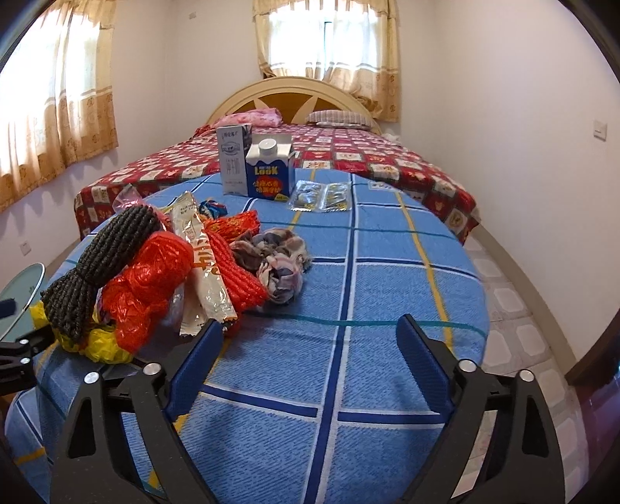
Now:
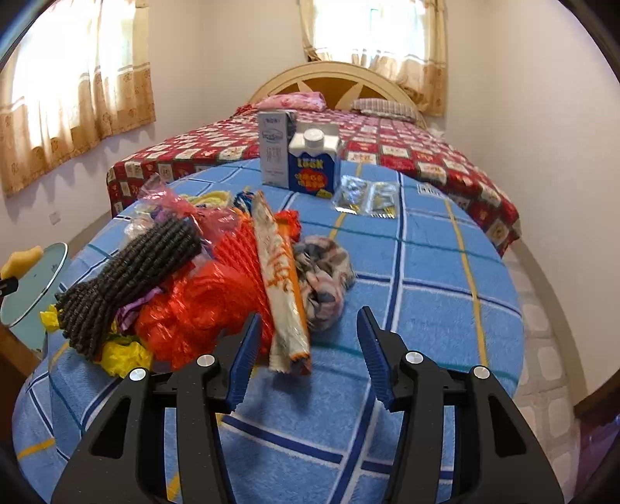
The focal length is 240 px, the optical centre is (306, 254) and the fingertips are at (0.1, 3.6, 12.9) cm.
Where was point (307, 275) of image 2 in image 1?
[268, 258]
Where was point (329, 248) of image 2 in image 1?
[286, 237]
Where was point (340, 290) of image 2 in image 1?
[297, 267]
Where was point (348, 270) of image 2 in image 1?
[304, 253]
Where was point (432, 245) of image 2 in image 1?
[383, 229]
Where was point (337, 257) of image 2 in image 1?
[294, 244]
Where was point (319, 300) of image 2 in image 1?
[279, 276]
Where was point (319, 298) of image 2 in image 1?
[278, 274]
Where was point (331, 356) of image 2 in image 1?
[295, 325]
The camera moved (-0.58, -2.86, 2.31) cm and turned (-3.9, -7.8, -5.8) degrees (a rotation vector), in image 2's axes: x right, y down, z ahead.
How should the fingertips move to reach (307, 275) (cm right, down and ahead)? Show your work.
Match in image 1: (268, 258)
Lens distortion: small
With the camera's turn undone = (268, 258) rotated by (3.9, 7.8, 5.8) degrees = (302, 240)
Disparity in y = 240 − 275 = -35 px
Pixels from centre = 240 − 254 = -14 px
Depth = (focal length × move down − pixels from centre × move ahead) / disparity = (240 × (-2.86) − (-14) × 2.31) / (-35) = (-686.4 − (-32.34)) / (-35) = -654.06 / (-35) = 18.7 cm
Right of the camera = (x − centre x) × depth / focal length = (307 − 306) × 18.7 / 240 = 0.1 cm
Down from the camera = (y − centre y) × depth / focal length = (275 − 254) × 18.7 / 240 = 1.6 cm
From the fingertips = (right, down, depth) − fingertips = (0.1, 1.6, 18.7) − (0.1, 3.6, 12.9) = (0.0, -2.0, 5.8) cm
If I closed now, would that point be between the fingertips? no
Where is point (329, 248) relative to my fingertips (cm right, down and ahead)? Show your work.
Match in image 1: (286, 237)
Lens distortion: small
With the camera's turn undone = (286, 237) rotated by (3.9, 7.8, 5.8) degrees = (321, 220)
Disparity in y = 220 − 248 = -28 px
Pixels from centre = 220 − 254 = -34 px
Depth = (focal length × move down − pixels from centre × move ahead) / disparity = (240 × (-2.86) − (-34) × 2.31) / (-28) = (-686.4 − (-78.54)) / (-28) = -607.86 / (-28) = 21.7 cm
Right of the camera = (x − centre x) × depth / focal length = (329 − 306) × 21.7 / 240 = 2.1 cm
Down from the camera = (y − centre y) × depth / focal length = (248 − 254) × 21.7 / 240 = -0.5 cm
From the fingertips = (right, down, depth) − fingertips = (2.1, -0.5, 21.7) − (0.1, 3.6, 12.9) = (2.0, -4.1, 8.8) cm
If I closed now, would that point be between the fingertips? no
